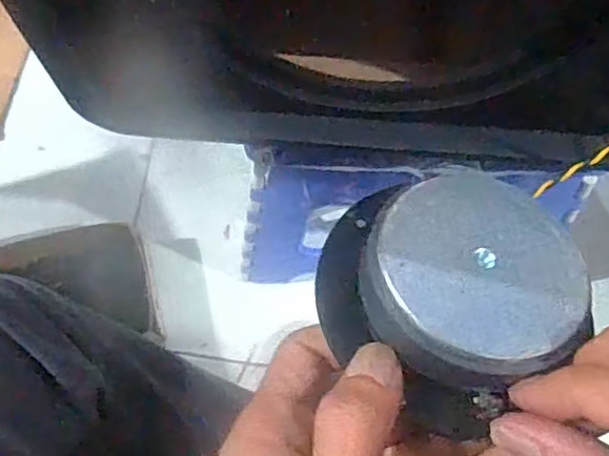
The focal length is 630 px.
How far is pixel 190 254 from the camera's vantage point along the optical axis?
70.7 cm

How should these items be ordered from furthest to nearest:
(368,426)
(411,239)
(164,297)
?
(164,297), (411,239), (368,426)

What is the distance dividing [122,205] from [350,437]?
0.607m

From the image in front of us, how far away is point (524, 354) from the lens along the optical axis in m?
0.178

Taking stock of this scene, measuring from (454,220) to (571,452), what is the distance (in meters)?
0.073

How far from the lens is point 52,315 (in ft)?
1.058

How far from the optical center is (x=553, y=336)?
0.181 metres

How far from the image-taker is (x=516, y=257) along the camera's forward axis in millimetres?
193

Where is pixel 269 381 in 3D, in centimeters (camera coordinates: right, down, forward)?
(-1.1, 4.8, 19.5)

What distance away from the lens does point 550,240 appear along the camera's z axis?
0.198 meters

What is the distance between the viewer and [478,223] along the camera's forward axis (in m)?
0.199

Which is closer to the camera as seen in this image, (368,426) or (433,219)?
(368,426)

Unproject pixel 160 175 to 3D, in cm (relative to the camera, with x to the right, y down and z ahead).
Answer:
(-16.9, -6.1, 73.5)

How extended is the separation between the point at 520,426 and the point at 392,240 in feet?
0.206

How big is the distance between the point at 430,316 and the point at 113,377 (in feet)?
0.732

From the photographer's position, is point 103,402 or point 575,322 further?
point 103,402

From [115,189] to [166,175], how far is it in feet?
0.211

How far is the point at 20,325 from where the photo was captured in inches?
11.56

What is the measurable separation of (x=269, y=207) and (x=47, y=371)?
0.843 feet

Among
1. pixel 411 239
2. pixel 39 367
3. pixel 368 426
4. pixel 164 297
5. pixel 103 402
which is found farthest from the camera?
pixel 164 297

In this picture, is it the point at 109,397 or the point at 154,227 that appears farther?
the point at 154,227

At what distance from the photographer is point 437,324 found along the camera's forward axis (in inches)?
7.05

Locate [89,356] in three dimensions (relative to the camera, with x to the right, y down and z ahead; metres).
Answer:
(-0.114, 0.068, 0.329)
